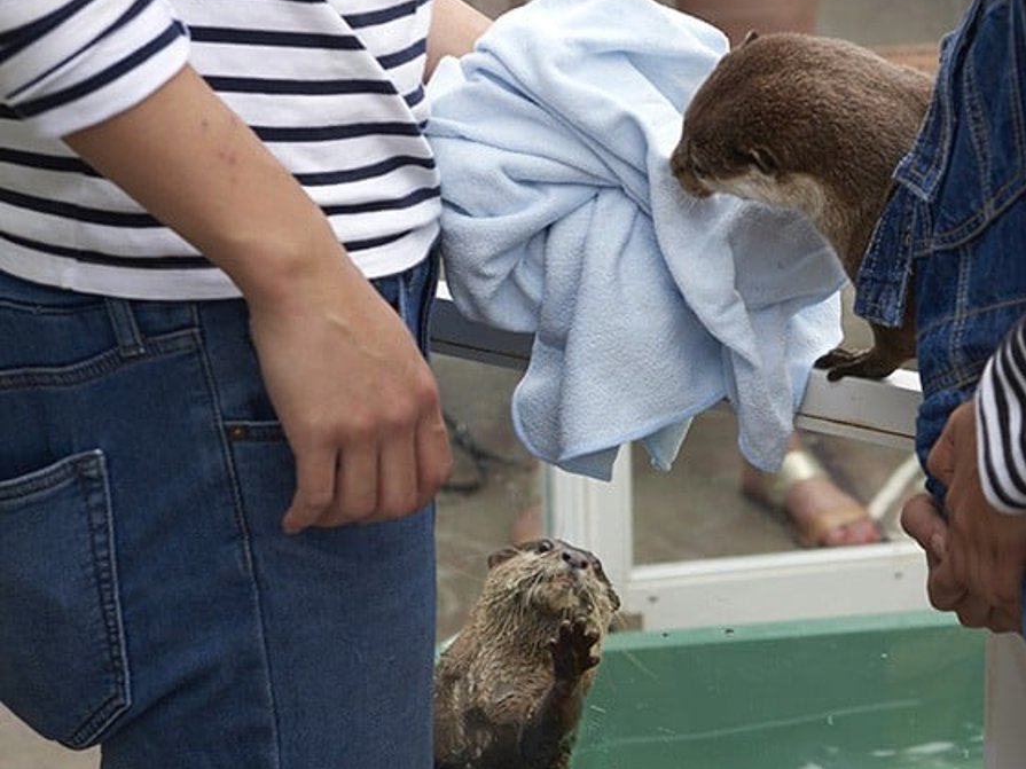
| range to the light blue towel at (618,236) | 177.7 cm. |
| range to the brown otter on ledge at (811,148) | 176.8 cm. |
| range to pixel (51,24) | 136.7 cm. |
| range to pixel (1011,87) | 146.8 cm. |
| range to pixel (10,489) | 148.5 cm. |
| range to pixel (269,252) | 143.2 cm. |
